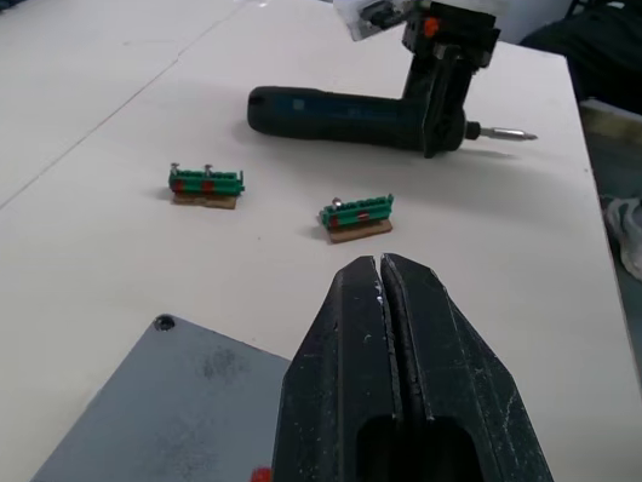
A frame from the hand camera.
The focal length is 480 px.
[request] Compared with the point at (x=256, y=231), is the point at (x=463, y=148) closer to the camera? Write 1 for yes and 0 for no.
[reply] 0
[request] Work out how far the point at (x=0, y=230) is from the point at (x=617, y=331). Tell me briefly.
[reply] Approximately 0.380 metres.
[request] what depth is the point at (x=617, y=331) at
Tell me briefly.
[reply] About 0.288 metres from the camera.
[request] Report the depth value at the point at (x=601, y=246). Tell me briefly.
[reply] Depth: 0.345 metres.
